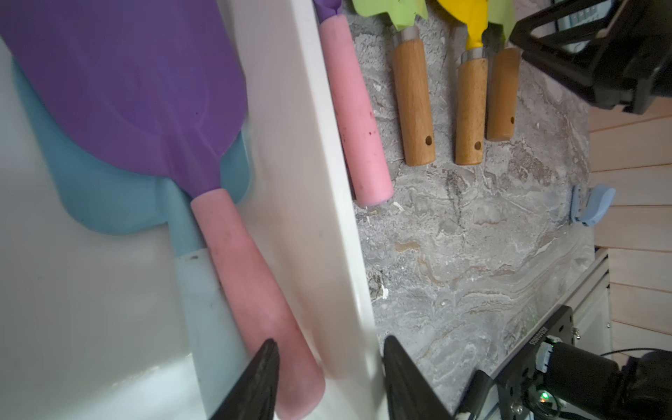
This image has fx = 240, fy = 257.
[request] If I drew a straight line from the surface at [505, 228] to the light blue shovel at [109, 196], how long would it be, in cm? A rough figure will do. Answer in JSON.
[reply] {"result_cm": 34}
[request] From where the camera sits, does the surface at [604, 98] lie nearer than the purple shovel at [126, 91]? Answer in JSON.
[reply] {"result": false}
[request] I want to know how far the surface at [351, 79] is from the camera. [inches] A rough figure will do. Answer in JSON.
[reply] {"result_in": 5}
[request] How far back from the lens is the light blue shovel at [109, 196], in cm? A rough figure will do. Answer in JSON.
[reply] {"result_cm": 9}
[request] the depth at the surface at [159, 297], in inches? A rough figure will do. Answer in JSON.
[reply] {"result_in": 4}
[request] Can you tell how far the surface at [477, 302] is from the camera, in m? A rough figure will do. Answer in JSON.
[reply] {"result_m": 0.25}
